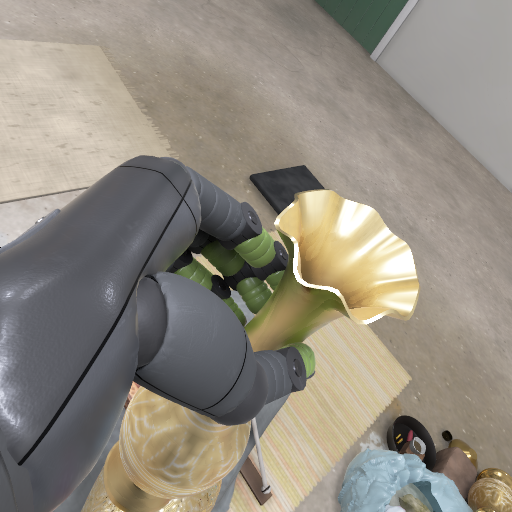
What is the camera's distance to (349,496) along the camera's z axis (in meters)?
0.77

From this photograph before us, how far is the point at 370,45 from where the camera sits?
8.726ft

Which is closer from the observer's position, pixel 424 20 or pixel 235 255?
pixel 235 255

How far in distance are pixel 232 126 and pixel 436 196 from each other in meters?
0.98

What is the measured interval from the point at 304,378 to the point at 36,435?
0.368 ft

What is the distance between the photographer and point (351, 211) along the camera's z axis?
0.17 metres

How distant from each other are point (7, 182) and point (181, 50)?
0.96 metres

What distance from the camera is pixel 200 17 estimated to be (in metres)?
1.85

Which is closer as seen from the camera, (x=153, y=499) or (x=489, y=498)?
(x=153, y=499)

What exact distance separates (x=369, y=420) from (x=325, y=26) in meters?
2.46

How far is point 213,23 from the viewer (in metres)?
1.87

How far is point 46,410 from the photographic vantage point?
0.07m

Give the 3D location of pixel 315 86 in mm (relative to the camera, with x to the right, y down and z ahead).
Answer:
(277, -790, 1971)

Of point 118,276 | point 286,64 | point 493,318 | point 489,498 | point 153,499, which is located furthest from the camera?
point 286,64

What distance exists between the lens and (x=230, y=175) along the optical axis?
4.135 ft

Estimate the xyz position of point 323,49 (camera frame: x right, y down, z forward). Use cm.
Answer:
(37.4, -114.3, 234.1)

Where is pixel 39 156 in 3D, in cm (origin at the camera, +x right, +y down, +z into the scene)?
(-49.6, -22.8, 96.9)

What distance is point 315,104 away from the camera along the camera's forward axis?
1849 mm

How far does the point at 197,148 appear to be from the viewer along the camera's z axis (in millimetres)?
1266

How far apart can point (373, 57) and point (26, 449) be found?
117.45 inches

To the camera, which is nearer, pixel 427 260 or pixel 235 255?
pixel 235 255

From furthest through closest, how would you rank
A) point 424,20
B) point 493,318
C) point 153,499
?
point 424,20
point 493,318
point 153,499

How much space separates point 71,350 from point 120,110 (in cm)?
125.9
